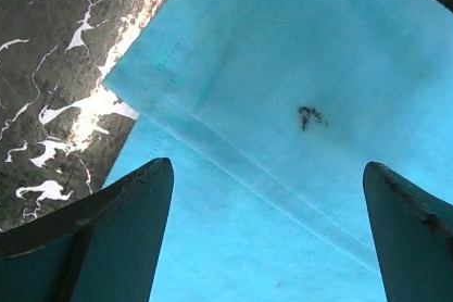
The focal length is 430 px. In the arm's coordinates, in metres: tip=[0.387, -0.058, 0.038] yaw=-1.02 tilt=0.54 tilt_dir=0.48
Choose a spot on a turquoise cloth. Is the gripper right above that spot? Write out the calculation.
Turquoise cloth: pixel (297, 64)
Going straight down, the gripper lands at: (265, 145)
Error right in the picture ~ 0.012 m
Error up in the picture ~ 0.033 m
Picture right, in the arm's axes = (cos(yaw), sin(yaw)) = (cos(-1.02), sin(-1.02)) = (0.523, -0.852)
Picture up, in the arm's axes = (-sin(yaw), cos(yaw)) = (0.852, 0.523)
Move = error right * picture right + error up * picture up = 0.012 * (0.523, -0.852) + 0.033 * (0.852, 0.523) = (0.034, 0.007) m
New position = tip + move = (0.387, -0.058) + (0.034, 0.007) = (0.421, -0.051) m
Length of the move = sqrt(0.034**2 + 0.007**2) = 0.035 m
Lined up (within 0.02 m)? 0.035 >= 0.02, so no
